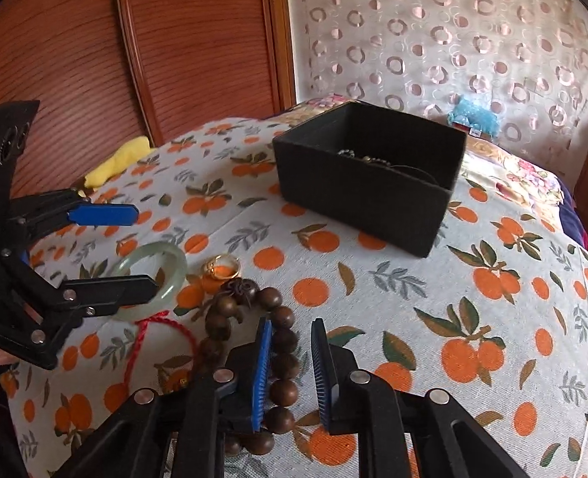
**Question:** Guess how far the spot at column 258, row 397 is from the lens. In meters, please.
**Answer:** Approx. 0.068 metres

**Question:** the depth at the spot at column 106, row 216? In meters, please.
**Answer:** Approx. 0.165 metres

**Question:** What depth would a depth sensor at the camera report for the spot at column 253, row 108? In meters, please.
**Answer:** Approx. 1.134 metres

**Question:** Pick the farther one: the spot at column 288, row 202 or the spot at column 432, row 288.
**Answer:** The spot at column 288, row 202

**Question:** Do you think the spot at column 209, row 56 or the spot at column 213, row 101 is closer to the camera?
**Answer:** The spot at column 209, row 56

